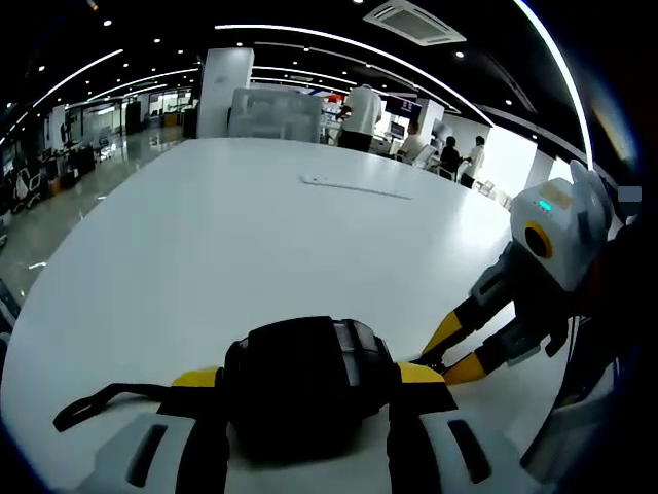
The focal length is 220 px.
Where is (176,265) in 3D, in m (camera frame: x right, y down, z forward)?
(-0.161, 0.007, 0.208)

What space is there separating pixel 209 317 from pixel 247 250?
10.1 cm

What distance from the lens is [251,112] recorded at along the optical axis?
0.926m

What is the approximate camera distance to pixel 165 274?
0.193 m

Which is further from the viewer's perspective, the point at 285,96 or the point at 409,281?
the point at 285,96

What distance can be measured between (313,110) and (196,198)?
0.992 metres

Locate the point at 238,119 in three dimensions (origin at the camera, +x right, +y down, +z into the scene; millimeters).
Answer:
(-433, -740, 934)

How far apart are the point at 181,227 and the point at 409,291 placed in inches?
12.29

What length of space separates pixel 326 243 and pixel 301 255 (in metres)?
0.045

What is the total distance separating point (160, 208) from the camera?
0.297m

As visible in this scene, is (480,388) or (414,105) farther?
(414,105)

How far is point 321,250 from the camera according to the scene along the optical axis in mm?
272

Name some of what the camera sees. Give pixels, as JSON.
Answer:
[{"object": "black strap", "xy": [103, 402]}, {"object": "black tape measure case", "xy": [307, 380]}]

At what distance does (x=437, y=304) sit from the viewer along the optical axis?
0.750 feet

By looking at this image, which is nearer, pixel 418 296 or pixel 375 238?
pixel 418 296

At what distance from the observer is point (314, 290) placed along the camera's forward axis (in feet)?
0.713

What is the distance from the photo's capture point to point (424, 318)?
0.208 m

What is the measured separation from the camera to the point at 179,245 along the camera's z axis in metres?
0.233
